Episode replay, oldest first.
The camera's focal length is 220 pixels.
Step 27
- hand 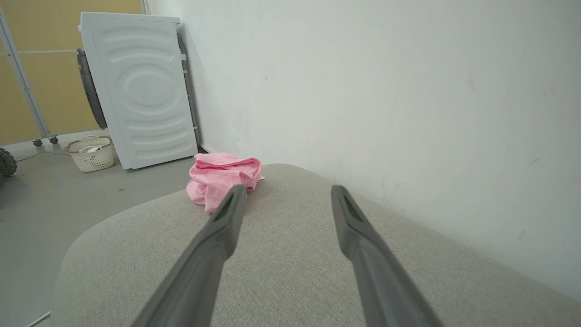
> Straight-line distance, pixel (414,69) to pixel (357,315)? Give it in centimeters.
43.9 centimeters.
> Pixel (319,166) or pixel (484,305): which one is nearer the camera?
Pixel (484,305).
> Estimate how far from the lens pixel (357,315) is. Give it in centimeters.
22.6 centimeters.
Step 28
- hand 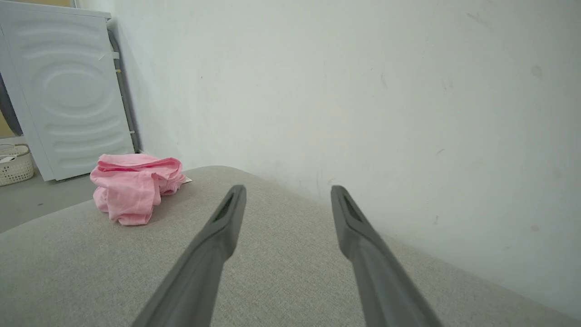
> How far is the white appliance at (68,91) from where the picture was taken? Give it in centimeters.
116.0 centimeters.
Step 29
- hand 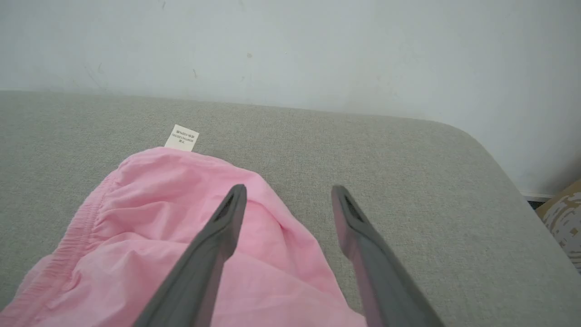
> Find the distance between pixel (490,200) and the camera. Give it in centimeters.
27.5 centimeters.
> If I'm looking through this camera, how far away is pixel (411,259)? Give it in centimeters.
20.6 centimeters.
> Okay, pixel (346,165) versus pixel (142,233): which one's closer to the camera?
Pixel (142,233).
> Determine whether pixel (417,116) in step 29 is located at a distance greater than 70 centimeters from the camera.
No.
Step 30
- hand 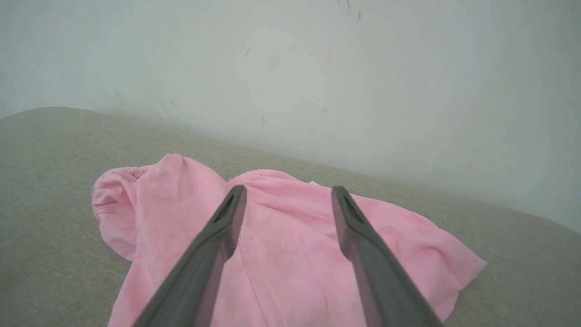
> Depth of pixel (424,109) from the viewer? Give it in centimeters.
37.2 centimeters.
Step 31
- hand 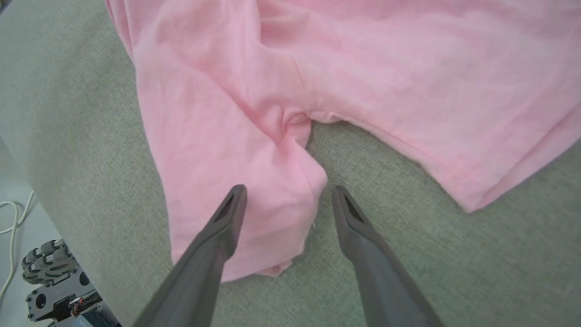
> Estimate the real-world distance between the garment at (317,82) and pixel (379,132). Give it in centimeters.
4.3 centimeters.
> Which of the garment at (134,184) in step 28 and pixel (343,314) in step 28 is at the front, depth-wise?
Pixel (343,314) in step 28.
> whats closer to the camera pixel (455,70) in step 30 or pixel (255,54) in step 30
Pixel (455,70) in step 30.
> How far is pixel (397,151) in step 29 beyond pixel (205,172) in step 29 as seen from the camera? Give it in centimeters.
10.4 centimeters.
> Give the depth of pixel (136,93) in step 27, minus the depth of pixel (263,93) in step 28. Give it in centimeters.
70.7 centimeters.
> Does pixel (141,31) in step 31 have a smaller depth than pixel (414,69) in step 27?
Yes.
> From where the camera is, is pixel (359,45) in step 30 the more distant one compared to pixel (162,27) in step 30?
No.
